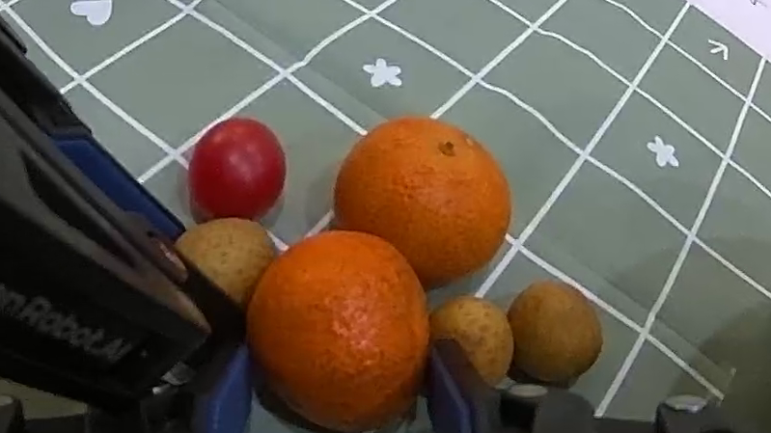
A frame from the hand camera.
Quick one: depth of the orange seen at x=339, y=311?
[A] 6.6 cm
[B] 3.3 cm
[C] 13.3 cm
Answer:
C
The orange seen at x=339, y=311 — how wide is it in reality?
[A] 21.2 cm
[B] 3.5 cm
[C] 6.4 cm
[D] 11.7 cm
Answer:
B
Looking at this photo, what's the depth of the yellow-green fruit seen at x=467, y=320?
[A] 23.7 cm
[B] 16.9 cm
Answer:
B
